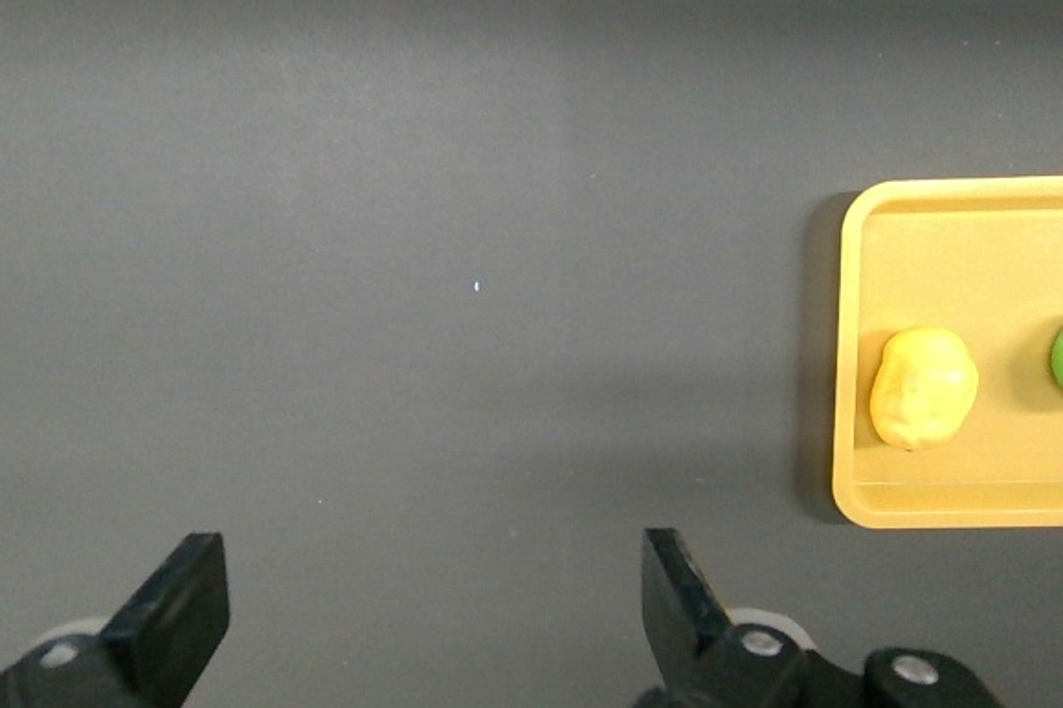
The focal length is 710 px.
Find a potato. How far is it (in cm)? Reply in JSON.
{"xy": [920, 387], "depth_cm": 50.2}
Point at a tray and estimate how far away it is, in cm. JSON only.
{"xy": [933, 235], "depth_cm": 53.3}
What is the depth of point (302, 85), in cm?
53.7
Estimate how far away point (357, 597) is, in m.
0.59
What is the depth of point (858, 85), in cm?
52.3
